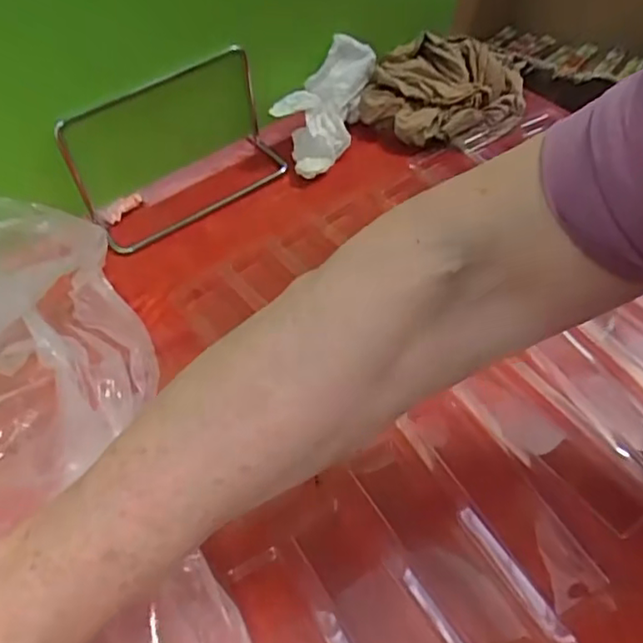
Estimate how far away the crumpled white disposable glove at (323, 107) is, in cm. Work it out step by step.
Endpoints: (376, 58), (292, 155)
Actual size: about 10.1 cm
Size in pixels = sqrt((376 - 292)^2 + (155 - 58)^2) = 128 px
Focal length: about 640 px
Distance from the camera = focal length * actual size / size in pixels = 640 * 10.1 / 128 = 50.5 cm
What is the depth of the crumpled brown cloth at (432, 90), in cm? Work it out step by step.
Endpoints: (360, 100), (524, 100)
Actual size: about 13.2 cm
Size in pixels = 524 - 360 = 164 px
Distance from the camera = focal length * actual size / size in pixels = 640 * 13.2 / 164 = 51.5 cm
